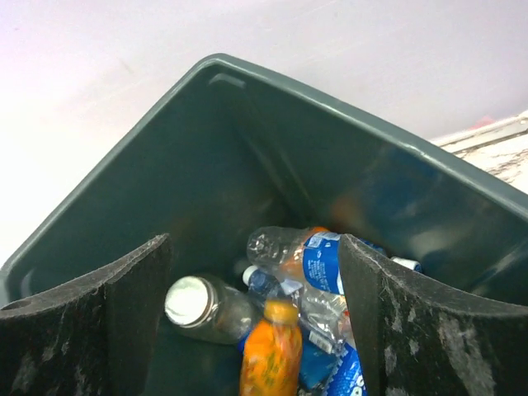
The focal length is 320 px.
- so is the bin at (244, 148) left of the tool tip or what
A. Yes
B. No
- A
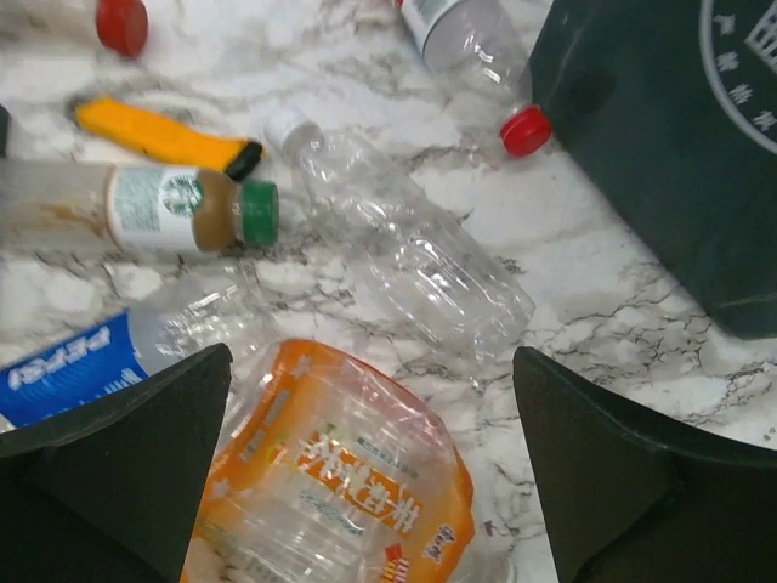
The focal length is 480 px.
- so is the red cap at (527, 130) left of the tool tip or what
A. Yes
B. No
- B
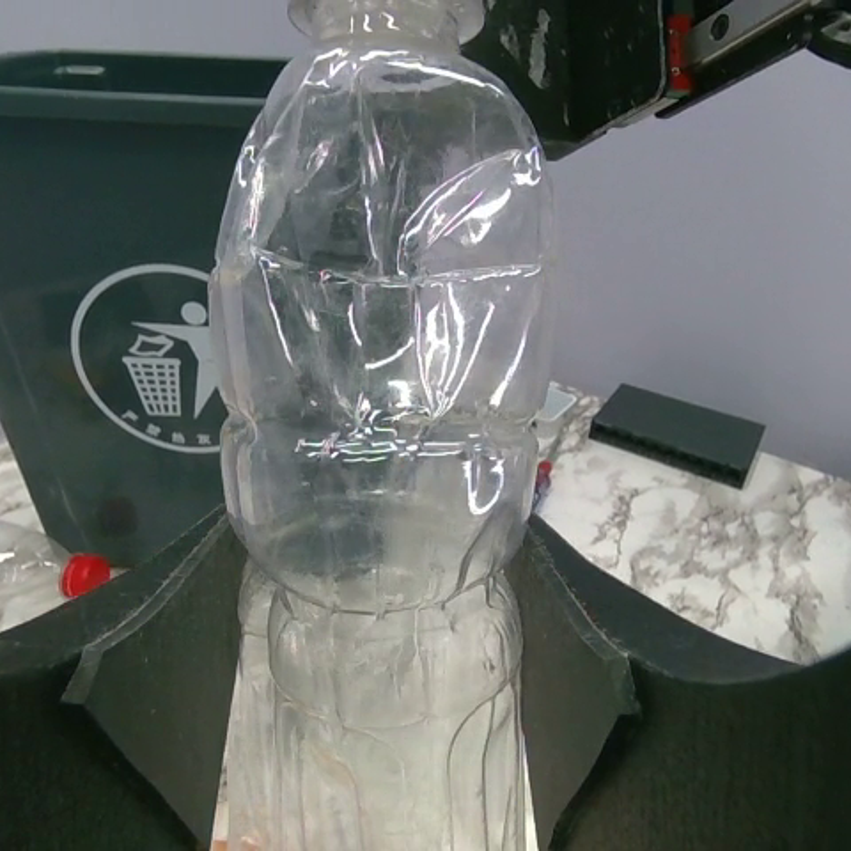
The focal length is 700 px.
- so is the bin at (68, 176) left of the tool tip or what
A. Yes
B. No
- A
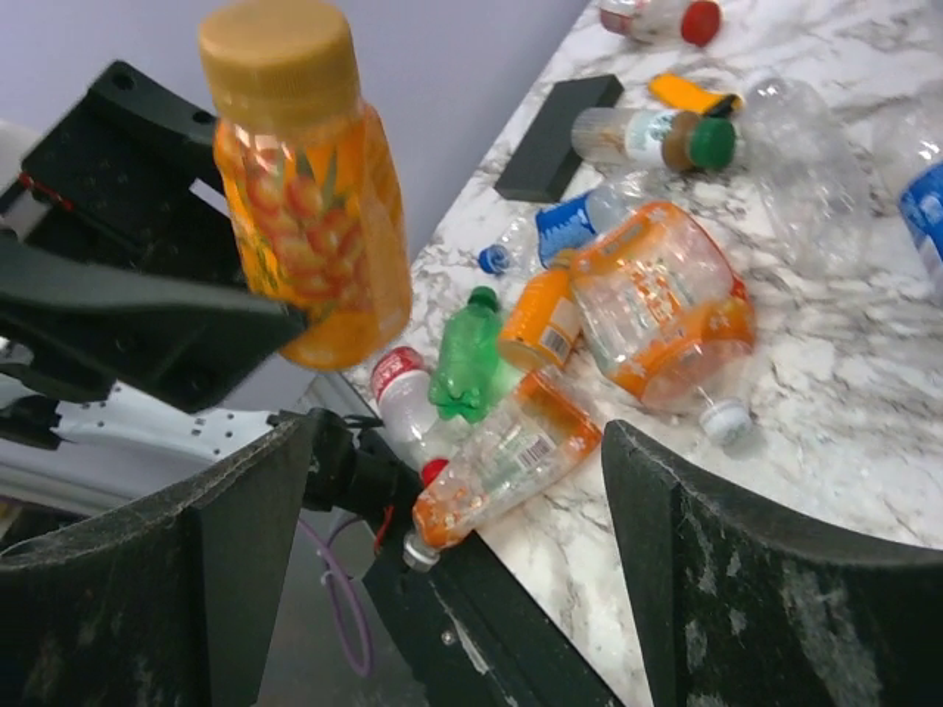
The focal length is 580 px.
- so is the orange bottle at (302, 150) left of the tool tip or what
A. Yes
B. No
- A
